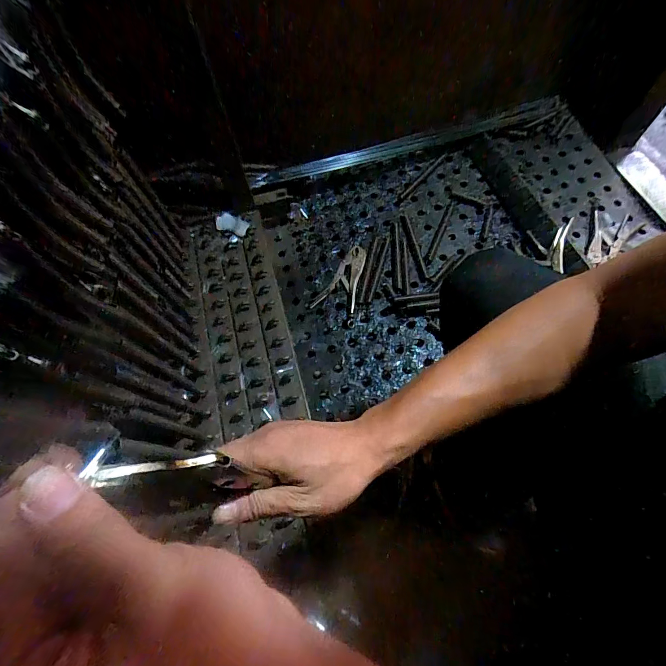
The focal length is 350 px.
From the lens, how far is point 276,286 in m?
0.816

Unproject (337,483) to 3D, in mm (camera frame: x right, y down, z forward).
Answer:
(3, 117, 274)

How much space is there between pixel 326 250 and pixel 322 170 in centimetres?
22.9

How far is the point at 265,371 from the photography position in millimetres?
745

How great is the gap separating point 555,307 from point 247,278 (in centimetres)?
67.6

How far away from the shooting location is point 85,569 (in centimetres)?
13.3

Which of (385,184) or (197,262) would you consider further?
(385,184)

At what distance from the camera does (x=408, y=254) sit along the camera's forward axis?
0.958m

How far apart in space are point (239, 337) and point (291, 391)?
0.576ft

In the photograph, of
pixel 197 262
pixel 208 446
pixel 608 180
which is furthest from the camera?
pixel 608 180

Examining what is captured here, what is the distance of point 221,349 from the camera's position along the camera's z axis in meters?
0.766

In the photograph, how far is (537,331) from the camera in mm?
300

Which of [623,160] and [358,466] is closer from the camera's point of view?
[358,466]

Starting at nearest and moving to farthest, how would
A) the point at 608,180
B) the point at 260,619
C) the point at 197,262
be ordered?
1. the point at 260,619
2. the point at 197,262
3. the point at 608,180

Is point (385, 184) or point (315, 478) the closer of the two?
point (315, 478)

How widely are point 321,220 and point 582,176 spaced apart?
753mm

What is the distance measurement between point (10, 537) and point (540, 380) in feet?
1.121

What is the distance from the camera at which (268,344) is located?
0.769 meters

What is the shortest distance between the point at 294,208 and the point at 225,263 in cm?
27.7

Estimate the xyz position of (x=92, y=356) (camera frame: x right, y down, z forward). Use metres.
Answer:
(-0.447, 0.044, 0.657)

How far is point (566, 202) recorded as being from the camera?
959 mm

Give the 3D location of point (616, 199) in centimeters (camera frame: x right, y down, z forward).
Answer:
(76.7, -36.1, 93.8)

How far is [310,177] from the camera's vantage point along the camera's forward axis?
3.289 ft
